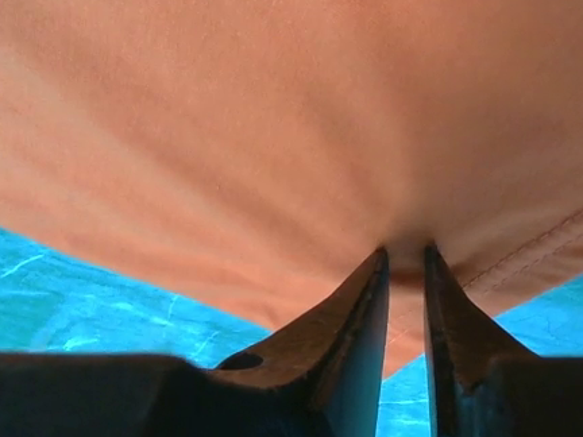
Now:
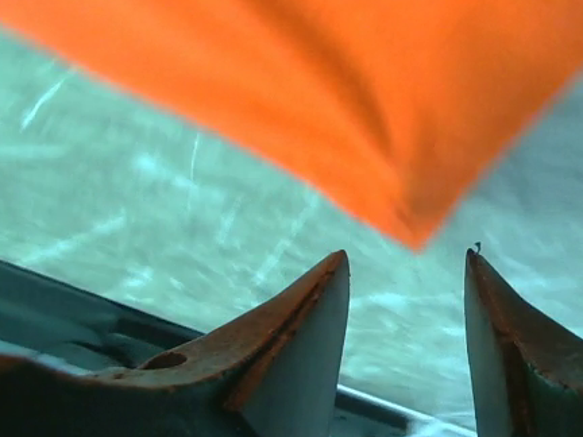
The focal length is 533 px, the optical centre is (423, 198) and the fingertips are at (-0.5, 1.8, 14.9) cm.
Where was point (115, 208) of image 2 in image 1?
[90, 332]
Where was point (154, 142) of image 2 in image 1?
[133, 294]
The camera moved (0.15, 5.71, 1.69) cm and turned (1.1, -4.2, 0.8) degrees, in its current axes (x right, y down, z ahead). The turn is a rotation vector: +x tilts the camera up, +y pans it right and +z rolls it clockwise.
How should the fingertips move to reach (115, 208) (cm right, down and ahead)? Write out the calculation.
In image 1: (90, 332)
Lens distortion: small
Corrected for the turn = (90, 332) rotated by (-1.1, 4.2, -0.8) degrees = (142, 341)
Parallax in y = 341 - 208 = 133 px
Pixels from centre = 341 - 198 = 143 px
Depth = (focal length × move down - pixels from centre × move ahead) / parallax = (533 × 5.71 - 143 × 1.69) / 133 = (3043.43 - 241.67) / 133 = 2801.76 / 133 = 21.1 cm
Right of the camera ≈ -12.4 cm
Down from the camera ≈ 0.4 cm
From the fingertips = (right, down, depth) - fingertips = (-12.4, 0.4, 21.1) - (-0.5, 1.8, 14.9) = (-11.9, -1.4, 6.2) cm
Is that point where the fingertips would close? no
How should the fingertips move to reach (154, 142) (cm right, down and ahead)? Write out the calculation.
In image 1: (133, 294)
Lens distortion: small
Corrected for the turn = (133, 294) rotated by (-1.1, 4.2, -0.8) degrees = (182, 305)
Parallax in y = 305 - 142 = 163 px
Pixels from centre = 305 - 198 = 107 px
Depth = (focal length × move down - pixels from centre × move ahead) / parallax = (533 × 5.71 - 107 × 1.69) / 163 = (3043.43 - 180.83) / 163 = 2862.6 / 163 = 17.6 cm
Right of the camera = (x - centre x) × depth / focal length = (154 - 423) × 17.6 / 533 = -8.9 cm
Down from the camera = (y - centre y) × depth / focal length = (142 - 198) × 17.6 / 533 = -1.8 cm
From the fingertips = (right, down, depth) - fingertips = (-8.9, -1.8, 17.6) - (-0.5, 1.8, 14.9) = (-8.4, -3.6, 2.7) cm
Is that point where the fingertips would close? no
